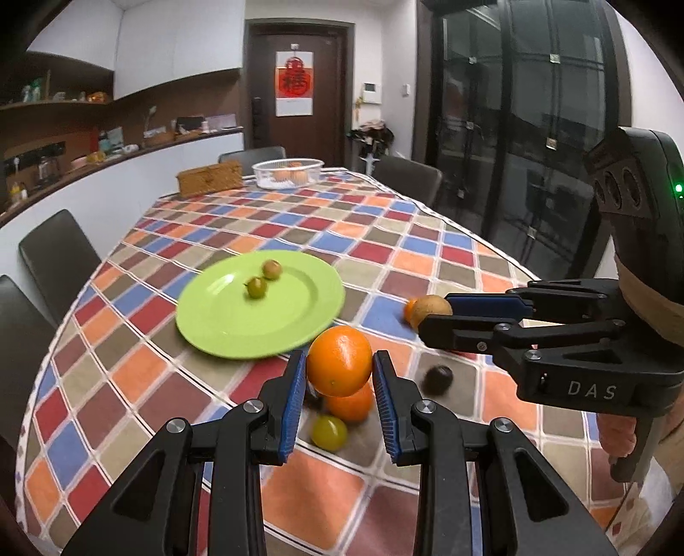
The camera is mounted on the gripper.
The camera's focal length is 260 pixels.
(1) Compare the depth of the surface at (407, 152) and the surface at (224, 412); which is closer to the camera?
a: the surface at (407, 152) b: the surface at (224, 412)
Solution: b
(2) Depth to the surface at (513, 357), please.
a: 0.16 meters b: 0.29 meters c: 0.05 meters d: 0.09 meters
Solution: d
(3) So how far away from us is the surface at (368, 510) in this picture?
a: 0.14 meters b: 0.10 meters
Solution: a
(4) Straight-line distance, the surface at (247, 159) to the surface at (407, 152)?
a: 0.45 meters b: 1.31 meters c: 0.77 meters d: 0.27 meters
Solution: b
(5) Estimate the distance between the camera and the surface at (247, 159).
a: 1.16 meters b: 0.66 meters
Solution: a
